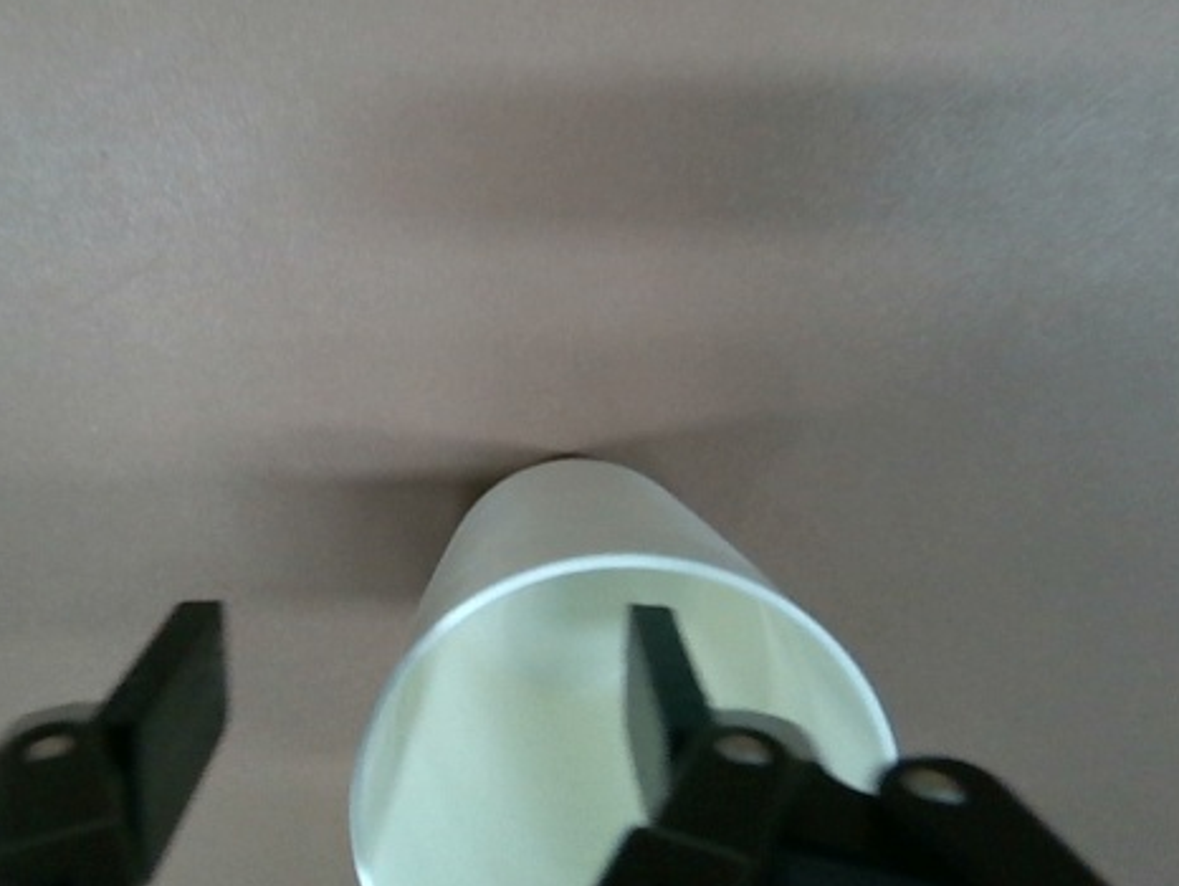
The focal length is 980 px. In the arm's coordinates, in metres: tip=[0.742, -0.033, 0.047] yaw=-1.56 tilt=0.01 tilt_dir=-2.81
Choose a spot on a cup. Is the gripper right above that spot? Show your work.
Cup: at (494, 791)
Going straight down, the gripper lands at: (422, 680)
Offset right in the image ≈ 0.013 m
Offset up in the image ≈ -0.027 m
Image right, in the arm's axes = (cos(yaw), sin(yaw)) = (cos(-1.56), sin(-1.56)) = (0.011, -1.000)
Image up, in the arm's axes = (-sin(yaw), cos(yaw)) = (1.000, 0.011)
Move = offset right * image right + offset up * image up = 0.013 * (0.011, -1.000) + (-0.027) * (1.000, 0.011) = (-0.027, -0.013) m
New position = tip + move = (0.742, -0.033) + (-0.027, -0.013) = (0.715, -0.046) m
Length of the move = sqrt((-0.027)^2 + (-0.013)^2) = 0.030 m
Lined up (within 0.02 m)? 0.030 >= 0.02, so no
